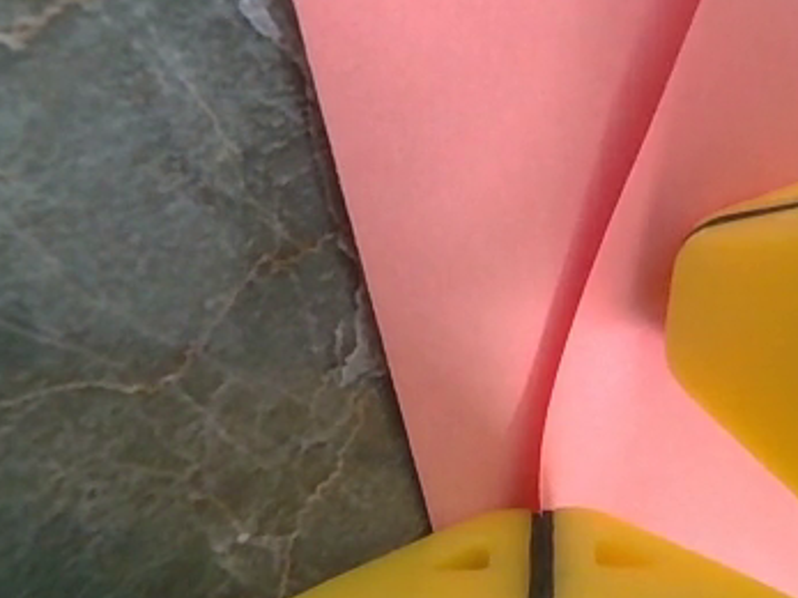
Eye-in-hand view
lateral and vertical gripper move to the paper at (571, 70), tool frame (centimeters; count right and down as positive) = 0.3, -4.7
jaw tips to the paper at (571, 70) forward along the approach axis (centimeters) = 1.6
